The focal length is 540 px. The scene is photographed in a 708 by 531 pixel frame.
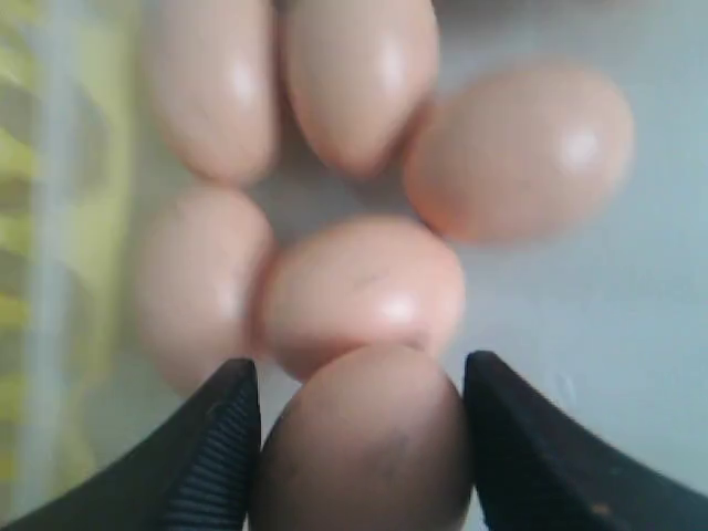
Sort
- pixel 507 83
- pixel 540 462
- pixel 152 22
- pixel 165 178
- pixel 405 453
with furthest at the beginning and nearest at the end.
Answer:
pixel 165 178
pixel 152 22
pixel 507 83
pixel 405 453
pixel 540 462

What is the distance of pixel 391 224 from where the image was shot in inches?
5.65

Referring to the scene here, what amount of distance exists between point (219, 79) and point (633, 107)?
12.4cm

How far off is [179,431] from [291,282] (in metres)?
0.055

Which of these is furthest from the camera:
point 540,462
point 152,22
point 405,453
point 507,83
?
point 152,22

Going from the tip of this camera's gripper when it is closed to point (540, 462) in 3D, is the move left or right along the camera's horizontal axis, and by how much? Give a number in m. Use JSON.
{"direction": "right", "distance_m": 0.025}

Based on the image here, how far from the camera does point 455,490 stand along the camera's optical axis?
0.323 feet

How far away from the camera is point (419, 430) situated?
9.9 cm

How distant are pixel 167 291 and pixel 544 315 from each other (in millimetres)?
111

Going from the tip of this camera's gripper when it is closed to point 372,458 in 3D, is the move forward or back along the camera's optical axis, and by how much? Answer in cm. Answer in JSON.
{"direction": "back", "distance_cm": 2.4}

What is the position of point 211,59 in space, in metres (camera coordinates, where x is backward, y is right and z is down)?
(-0.147, -0.037, -0.049)

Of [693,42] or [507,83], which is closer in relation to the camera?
[507,83]

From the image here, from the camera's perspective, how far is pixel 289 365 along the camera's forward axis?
5.44 inches

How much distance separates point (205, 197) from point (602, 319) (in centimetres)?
12.2

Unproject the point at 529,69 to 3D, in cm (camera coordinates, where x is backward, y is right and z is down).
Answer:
(-12.7, 4.1, -4.1)

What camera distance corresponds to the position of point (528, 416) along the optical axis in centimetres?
8.8

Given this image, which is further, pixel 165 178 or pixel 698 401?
pixel 165 178

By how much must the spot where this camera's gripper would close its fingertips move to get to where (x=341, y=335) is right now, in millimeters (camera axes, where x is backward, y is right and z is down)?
(-10, -4, -12)

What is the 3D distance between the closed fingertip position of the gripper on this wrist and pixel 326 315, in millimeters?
21

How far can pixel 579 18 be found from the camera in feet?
0.571

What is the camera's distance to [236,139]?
15.5 cm

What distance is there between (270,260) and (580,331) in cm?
9.5

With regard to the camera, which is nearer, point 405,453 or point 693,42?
point 405,453

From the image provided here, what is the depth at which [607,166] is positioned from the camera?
0.129 m

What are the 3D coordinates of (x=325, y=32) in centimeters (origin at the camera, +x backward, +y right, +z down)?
(-13.8, -0.7, -5.3)

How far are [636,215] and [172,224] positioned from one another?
136 mm

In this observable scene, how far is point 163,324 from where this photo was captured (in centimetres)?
14.3
